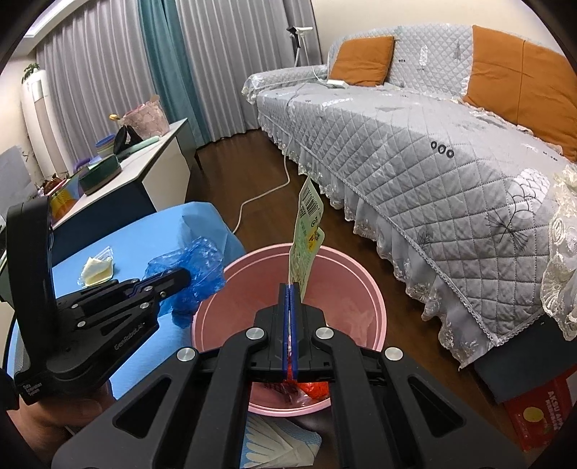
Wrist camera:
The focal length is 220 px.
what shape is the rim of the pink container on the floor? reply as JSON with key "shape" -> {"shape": "round"}
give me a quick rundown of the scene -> It's a living room with a dark wood floor and a sofa under a quilted silvery cover, with orange cushions along the back. A gripper reaches in from the bottom over a pink round tub, next to a surface covered in blue. Grey and teal curtains hang at the back, near a cabinet with assorted items on top.
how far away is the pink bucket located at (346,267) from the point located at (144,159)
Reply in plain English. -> The segment joining the point located at (144,159) and the pink bucket located at (346,267) has a length of 60.4 centimeters.
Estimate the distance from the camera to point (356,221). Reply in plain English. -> Along the camera's viewing axis, point (356,221) is 62.1 centimeters out.
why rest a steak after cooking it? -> so it keeps its juices when cut
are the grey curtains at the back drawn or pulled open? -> drawn
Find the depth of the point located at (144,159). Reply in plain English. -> The estimated depth of the point located at (144,159) from the camera is 51.5 centimeters.
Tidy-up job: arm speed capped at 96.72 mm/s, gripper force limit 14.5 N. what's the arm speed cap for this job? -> 96.72 mm/s
